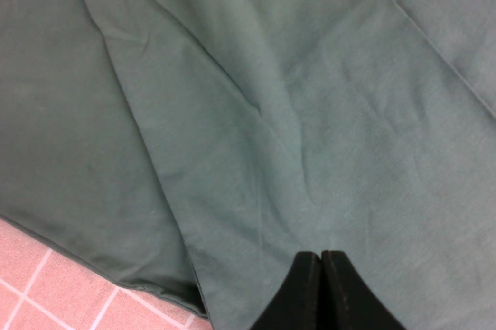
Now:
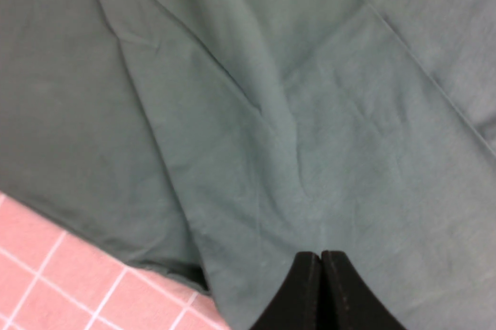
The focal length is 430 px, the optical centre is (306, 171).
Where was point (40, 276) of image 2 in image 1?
[25, 297]
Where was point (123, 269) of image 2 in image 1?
[114, 288]
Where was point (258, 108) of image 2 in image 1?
[257, 108]
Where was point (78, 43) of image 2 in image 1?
[59, 42]
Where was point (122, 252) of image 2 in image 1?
[113, 271]
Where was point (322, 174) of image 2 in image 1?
[331, 179]
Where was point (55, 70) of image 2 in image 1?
[36, 72]
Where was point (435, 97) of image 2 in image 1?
[457, 89]
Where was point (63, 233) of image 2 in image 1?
[49, 250]
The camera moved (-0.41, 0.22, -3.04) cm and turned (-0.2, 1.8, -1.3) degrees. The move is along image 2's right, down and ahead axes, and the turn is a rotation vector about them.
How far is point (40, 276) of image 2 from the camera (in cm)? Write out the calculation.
Same point in image 1: (25, 297)
Lens distortion: small
Without the rotation = (25, 297) rotated by (0.2, -1.8, 1.3) degrees = (3, 291)
Parallax in x = 3 - 40 = -37 px
Pixels from centre = 3 - 306 = -303 px
Depth = (focal length * move right - pixels from centre * move ahead) / parallax = (430 * (-0.41) - (-303) * (-3.04)) / (-37) = (-176.3 - 921.12) / (-37) = -1097.42 / (-37) = 29.7 cm
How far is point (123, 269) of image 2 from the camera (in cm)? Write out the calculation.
Same point in image 1: (114, 288)
Lens distortion: small
Without the rotation = (114, 288) rotated by (0.2, -1.8, 1.3) degrees = (95, 284)
Parallax in x = 95 - 123 = -28 px
Pixels from centre = 95 - 306 = -211 px
Depth = (focal length * move right - pixels from centre * move ahead) / parallax = (430 * (-0.41) - (-211) * (-3.04)) / (-28) = (-176.3 - 641.44) / (-28) = -817.74 / (-28) = 29.2 cm
